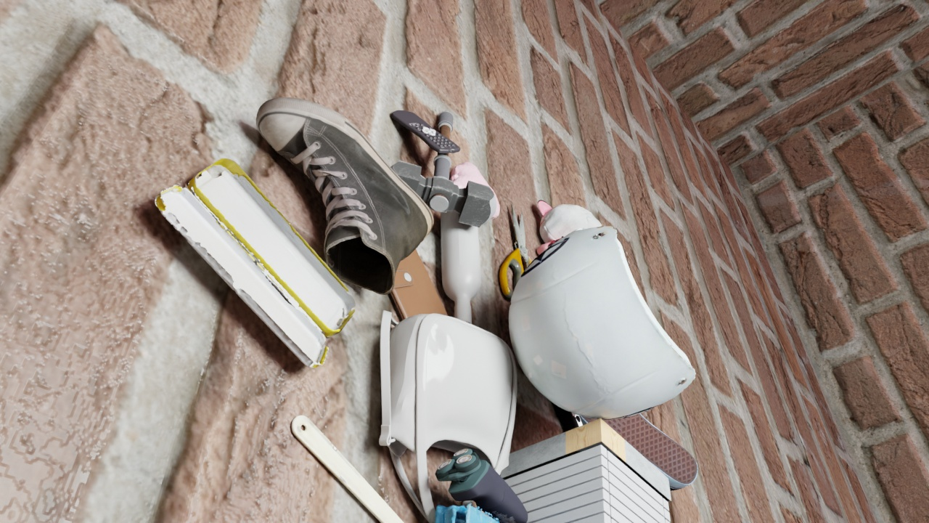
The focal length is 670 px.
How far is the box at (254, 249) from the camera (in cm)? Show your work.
Edges: (166, 189), (325, 359)
Actual span across the line of sight ≈ 22.4 cm
Span in the image = √((325 - 166)² + (359 - 189)²) = 233 px
Depth = focal length × actual span / span in the image = 670 × 22.4 / 233 = 64.4 cm
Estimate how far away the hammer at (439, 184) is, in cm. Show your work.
Edges: (390, 115), (490, 216)
Actual span across the line of sight ≈ 21.1 cm
Span in the image = √((490 - 390)² + (216 - 115)²) = 142 px
Depth = focal length × actual span / span in the image = 670 × 21.1 / 142 = 99.6 cm
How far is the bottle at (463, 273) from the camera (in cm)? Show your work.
Edges: (456, 212), (456, 318)
Actual span across the line of sight ≈ 14.1 cm
Span in the image = 318 - 212 = 106 px
Depth = focal length × actual span / span in the image = 670 × 14.1 / 106 = 89.1 cm
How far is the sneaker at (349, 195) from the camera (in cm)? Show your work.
Edges: (260, 107), (401, 261)
Actual span across the line of sight ≈ 22.9 cm
Span in the image = √((401 - 260)² + (261 - 107)²) = 209 px
Depth = focal length × actual span / span in the image = 670 × 22.9 / 209 = 73.4 cm
